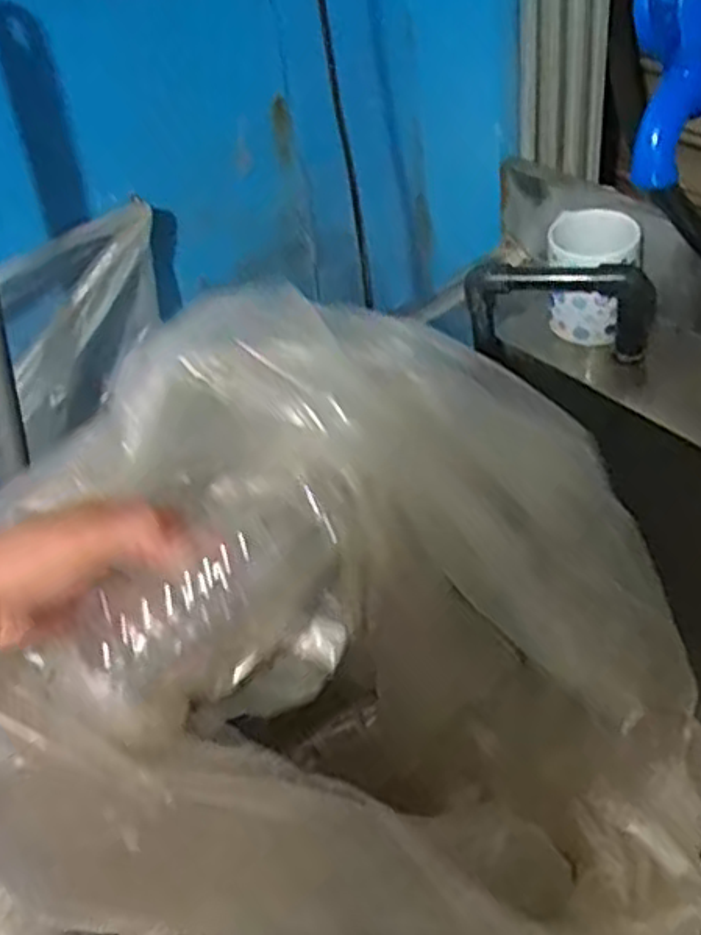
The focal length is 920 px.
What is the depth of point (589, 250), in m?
0.801
